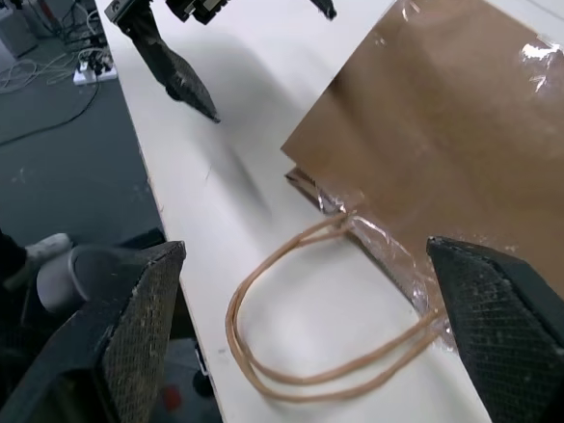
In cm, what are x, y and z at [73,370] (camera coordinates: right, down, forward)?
(-3.1, 2.4, 5.4)

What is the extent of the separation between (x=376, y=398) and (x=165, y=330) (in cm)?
14.4

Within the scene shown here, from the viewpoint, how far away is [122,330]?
2.49 inches

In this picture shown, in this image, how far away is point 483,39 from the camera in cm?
18.0

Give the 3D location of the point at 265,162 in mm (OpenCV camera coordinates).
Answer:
(-12, -36, 279)

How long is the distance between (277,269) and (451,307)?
14.9 centimetres

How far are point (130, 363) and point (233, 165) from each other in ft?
0.734

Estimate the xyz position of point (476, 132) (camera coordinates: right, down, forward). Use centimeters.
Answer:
(9.1, -3.7, 18.1)

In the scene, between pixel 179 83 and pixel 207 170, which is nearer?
pixel 179 83

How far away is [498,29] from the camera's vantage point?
0.177m

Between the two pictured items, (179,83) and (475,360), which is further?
(179,83)

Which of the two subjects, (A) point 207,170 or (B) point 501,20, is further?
(A) point 207,170

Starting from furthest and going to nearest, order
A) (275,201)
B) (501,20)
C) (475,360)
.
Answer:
(275,201), (501,20), (475,360)

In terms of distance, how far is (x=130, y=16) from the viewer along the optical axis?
20.8 centimetres

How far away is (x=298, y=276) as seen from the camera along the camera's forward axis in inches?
9.08

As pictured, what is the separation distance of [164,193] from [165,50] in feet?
0.343

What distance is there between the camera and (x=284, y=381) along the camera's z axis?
19.8cm

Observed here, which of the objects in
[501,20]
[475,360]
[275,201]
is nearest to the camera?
[475,360]

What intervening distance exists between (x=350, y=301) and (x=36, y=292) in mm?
298

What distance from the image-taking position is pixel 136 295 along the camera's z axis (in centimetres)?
7.0

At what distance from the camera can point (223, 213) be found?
0.260 m

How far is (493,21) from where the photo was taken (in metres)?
0.179
